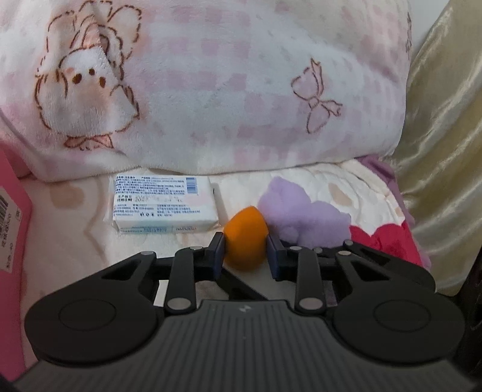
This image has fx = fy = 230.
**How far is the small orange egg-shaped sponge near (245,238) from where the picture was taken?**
around 14.7 centimeters

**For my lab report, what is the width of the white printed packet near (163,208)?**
around 4.5 centimeters

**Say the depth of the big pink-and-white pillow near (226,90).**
around 17.1 centimeters

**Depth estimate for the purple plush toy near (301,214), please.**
around 17.4 centimeters

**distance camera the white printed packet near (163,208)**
around 15.4 centimeters

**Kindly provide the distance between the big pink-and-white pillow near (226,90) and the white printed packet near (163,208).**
around 10.4 centimeters

